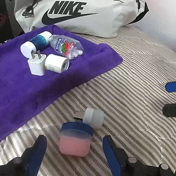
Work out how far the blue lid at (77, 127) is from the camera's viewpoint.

4.7 inches

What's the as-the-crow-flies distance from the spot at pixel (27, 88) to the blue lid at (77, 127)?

4.3 inches

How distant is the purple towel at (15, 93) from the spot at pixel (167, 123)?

9.8 inches

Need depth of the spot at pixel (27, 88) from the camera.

6.7 inches

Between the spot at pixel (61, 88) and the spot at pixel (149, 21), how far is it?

23.0 inches

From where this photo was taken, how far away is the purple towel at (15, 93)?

6.4 inches

